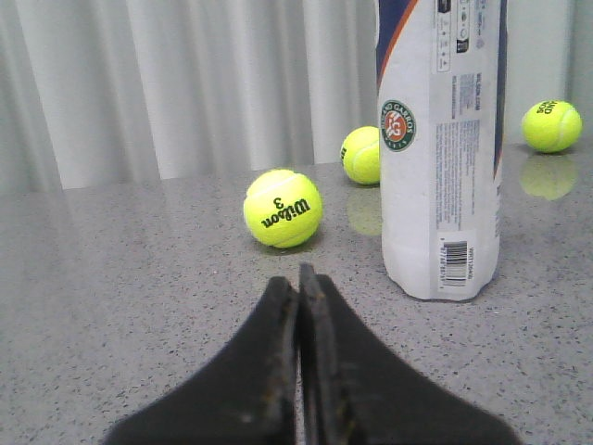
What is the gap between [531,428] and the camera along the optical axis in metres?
0.197

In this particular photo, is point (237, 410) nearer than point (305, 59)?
Yes

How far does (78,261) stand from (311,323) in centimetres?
38.0

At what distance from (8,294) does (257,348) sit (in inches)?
14.55

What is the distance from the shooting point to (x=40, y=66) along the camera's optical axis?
24.01 inches

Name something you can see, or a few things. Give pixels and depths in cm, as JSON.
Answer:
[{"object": "Wilson ball", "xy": [283, 209], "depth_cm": 36.7}]

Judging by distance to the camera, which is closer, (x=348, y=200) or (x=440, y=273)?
(x=440, y=273)

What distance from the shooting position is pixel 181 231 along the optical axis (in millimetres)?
466

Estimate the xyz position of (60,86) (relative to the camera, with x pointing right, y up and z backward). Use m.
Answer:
(-0.324, 0.158, -0.627)

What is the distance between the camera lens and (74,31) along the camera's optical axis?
2.024 feet

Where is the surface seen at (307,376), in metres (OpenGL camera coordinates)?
(0.002, -0.040, -0.105)

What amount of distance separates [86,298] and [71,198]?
1.043 ft

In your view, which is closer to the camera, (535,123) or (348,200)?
(348,200)

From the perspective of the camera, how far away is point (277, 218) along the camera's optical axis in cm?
36.7

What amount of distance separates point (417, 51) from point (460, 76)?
26mm

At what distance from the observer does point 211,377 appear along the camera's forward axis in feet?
0.233

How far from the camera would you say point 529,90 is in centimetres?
65.2

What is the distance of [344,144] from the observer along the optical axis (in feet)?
1.783
